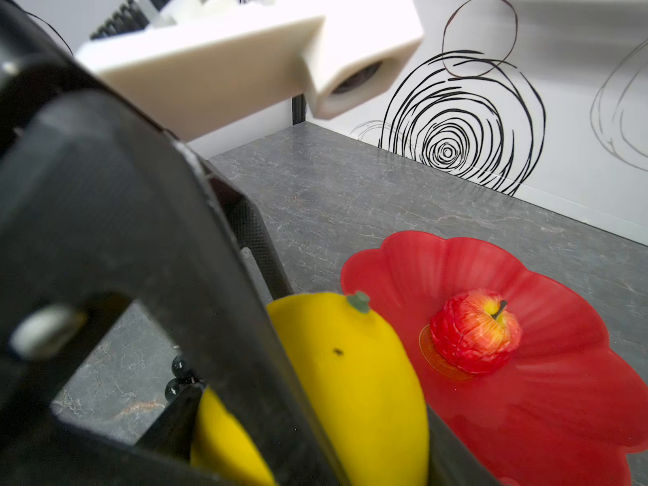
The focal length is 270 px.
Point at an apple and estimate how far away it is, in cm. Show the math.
Pixel: (476, 330)
Opposite edges: (447, 362), (506, 301)
Apparent size = √((506 - 447)² + (362 - 301)²) = 85 px
Physical size ≈ 7.4 cm
Depth = focal length · physical size / apparent size = 270 · 7.4 / 85 = 23.5 cm
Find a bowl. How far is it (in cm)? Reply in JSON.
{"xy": [544, 420], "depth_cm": 22.9}
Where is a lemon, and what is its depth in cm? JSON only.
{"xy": [355, 379], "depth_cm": 5.9}
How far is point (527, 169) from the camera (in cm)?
50.4
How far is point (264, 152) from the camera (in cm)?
65.2
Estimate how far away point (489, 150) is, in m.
0.537
